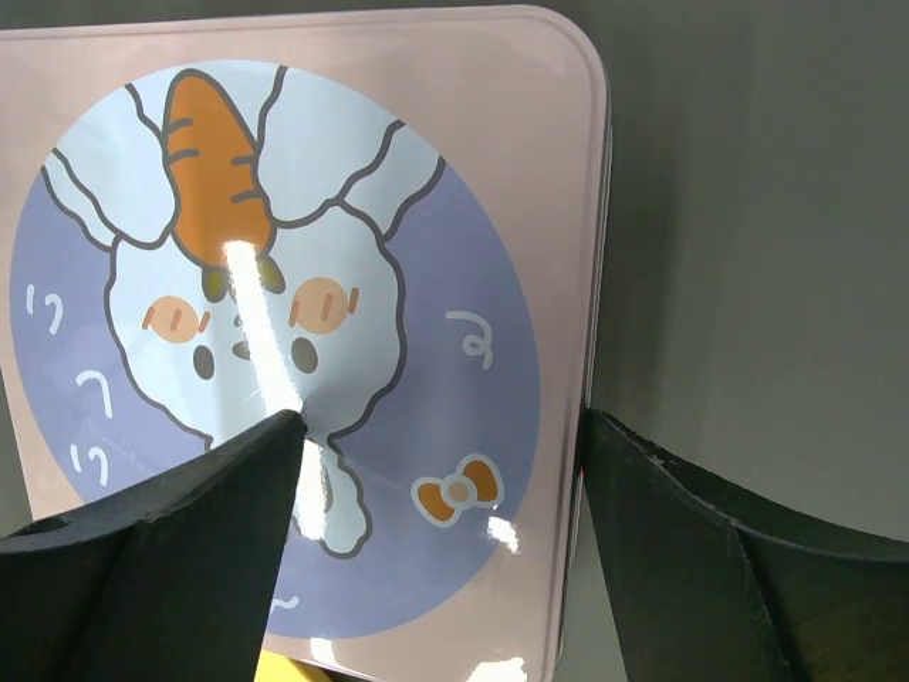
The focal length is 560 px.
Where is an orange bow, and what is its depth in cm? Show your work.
Location: (475, 483)
Edges: (419, 511), (499, 472)
Apparent size = √((499 − 419)² + (511 − 472)²) = 89 px
True size ≈ 2.4 cm
Distance from the camera = focal length × true size / apparent size = 560 × 2.4 / 89 = 15.1 cm
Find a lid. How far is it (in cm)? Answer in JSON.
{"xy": [330, 216], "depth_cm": 13.5}
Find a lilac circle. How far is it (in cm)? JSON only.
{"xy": [452, 408], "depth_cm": 13.7}
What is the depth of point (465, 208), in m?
0.127
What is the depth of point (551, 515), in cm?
13.6
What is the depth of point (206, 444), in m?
0.160
